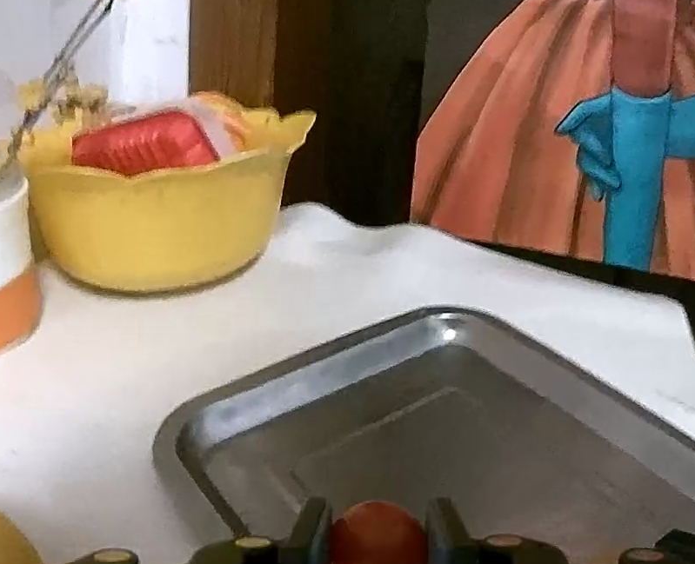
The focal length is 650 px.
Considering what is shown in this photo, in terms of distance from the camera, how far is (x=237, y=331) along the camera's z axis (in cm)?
38.5

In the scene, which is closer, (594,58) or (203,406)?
(203,406)

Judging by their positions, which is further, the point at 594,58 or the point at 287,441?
the point at 594,58

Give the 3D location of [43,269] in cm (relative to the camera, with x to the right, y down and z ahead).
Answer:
(-23.0, -1.4, 45.2)

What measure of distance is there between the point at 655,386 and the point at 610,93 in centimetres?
43.9

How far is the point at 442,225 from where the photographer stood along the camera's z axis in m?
0.790

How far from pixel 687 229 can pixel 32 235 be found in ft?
2.327

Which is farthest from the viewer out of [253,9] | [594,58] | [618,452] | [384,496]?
[594,58]

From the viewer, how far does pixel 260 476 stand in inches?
10.62

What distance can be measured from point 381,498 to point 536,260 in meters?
0.581

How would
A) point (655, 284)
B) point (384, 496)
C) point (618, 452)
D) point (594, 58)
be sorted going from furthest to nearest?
point (655, 284) > point (594, 58) > point (618, 452) > point (384, 496)

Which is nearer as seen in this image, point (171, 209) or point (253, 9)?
point (171, 209)

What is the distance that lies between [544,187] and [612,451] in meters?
0.508

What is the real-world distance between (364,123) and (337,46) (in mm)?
103

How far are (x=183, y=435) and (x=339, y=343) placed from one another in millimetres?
99

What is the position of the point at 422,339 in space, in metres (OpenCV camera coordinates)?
(0.042, 0.032, 0.358)

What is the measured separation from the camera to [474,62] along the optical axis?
69.4 cm

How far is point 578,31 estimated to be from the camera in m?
0.654

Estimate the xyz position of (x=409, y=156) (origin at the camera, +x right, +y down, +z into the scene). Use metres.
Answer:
(0.072, -0.150, 0.758)

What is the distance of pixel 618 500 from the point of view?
0.255 metres

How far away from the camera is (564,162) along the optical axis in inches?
28.35

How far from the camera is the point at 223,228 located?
397mm

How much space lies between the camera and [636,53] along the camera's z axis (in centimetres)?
64.9
